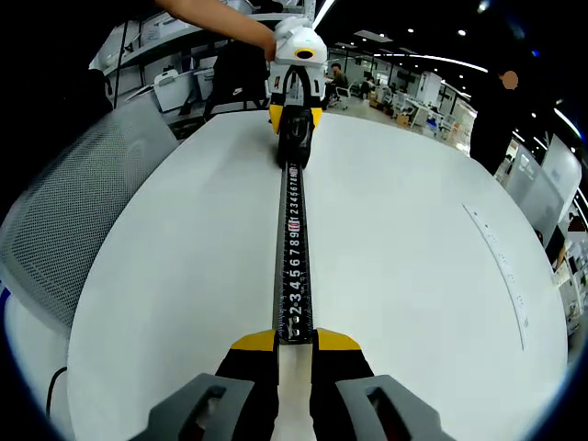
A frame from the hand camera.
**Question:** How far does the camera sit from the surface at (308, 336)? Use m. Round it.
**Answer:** 0.11 meters.

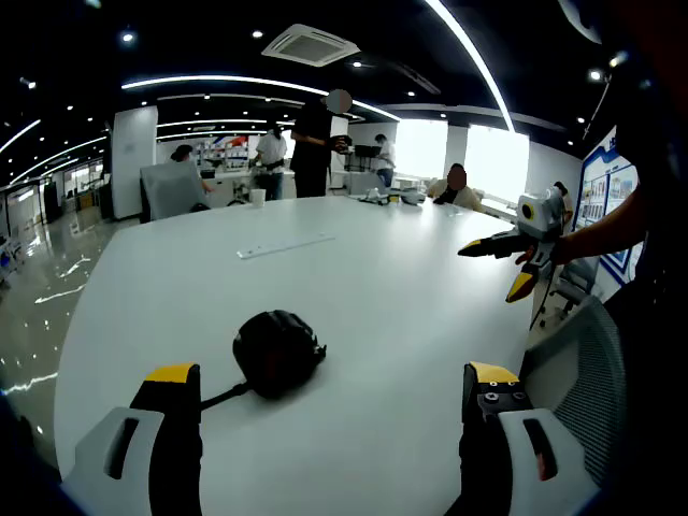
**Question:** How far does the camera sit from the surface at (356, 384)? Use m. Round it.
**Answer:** 0.24 meters.

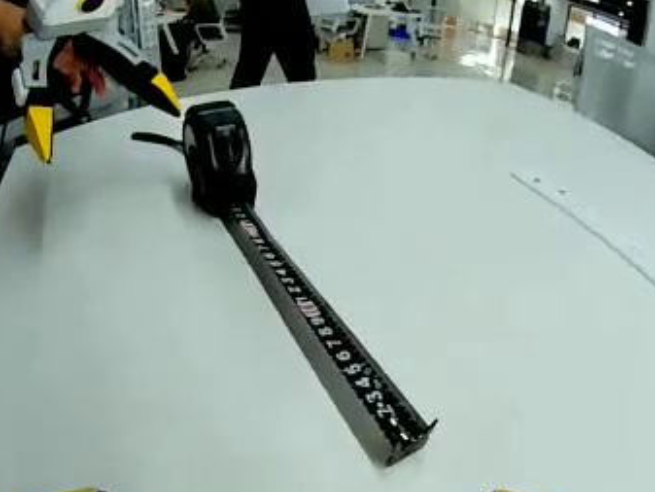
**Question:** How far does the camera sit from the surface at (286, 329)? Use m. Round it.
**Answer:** 0.23 meters.

